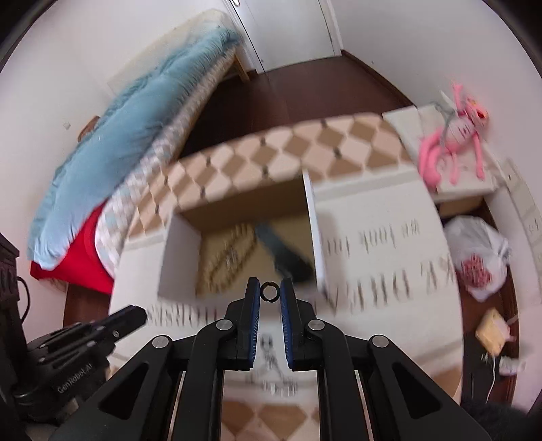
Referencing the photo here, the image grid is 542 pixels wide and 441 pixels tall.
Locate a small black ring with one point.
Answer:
[270, 292]

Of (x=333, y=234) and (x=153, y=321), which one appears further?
(x=153, y=321)

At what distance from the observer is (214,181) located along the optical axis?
36.7 centimetres

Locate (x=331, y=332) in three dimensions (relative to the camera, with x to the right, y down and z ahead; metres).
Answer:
(0.023, 0.038, 0.069)

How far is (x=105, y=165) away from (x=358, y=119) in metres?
0.62

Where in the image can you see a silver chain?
[271,352]

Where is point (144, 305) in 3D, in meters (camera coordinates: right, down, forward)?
(-0.211, 0.126, 0.291)

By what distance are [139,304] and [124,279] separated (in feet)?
0.27

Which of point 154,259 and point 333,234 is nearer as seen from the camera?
point 333,234

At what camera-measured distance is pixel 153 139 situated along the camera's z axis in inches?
22.64

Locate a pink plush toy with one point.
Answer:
[450, 142]

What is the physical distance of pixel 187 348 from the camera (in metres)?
0.06

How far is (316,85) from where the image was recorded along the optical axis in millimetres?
1285

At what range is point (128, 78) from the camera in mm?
1412

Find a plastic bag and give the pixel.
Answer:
[478,258]

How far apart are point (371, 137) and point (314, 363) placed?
345 millimetres

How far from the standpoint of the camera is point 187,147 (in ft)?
4.59

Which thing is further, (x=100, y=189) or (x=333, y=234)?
(x=100, y=189)

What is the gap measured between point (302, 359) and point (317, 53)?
2.46 metres

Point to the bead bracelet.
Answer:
(230,258)

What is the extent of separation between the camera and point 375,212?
0.24 metres

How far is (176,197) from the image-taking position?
38.8cm
